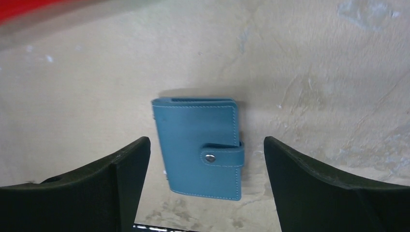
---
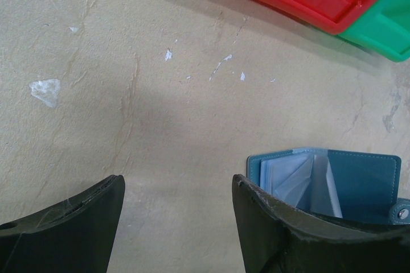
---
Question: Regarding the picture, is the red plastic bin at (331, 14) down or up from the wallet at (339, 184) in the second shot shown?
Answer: up

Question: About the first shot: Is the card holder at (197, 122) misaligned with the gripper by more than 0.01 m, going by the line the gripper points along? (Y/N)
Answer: Y

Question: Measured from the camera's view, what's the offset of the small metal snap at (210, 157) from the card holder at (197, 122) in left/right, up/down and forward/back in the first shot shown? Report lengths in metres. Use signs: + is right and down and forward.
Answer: (0.011, 0.031, 0.007)

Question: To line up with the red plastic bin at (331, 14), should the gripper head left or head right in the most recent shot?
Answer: right

